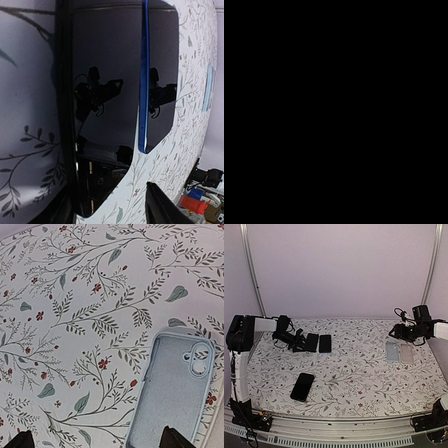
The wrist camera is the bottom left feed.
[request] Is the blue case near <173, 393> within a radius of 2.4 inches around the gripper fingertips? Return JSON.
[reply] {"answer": false}
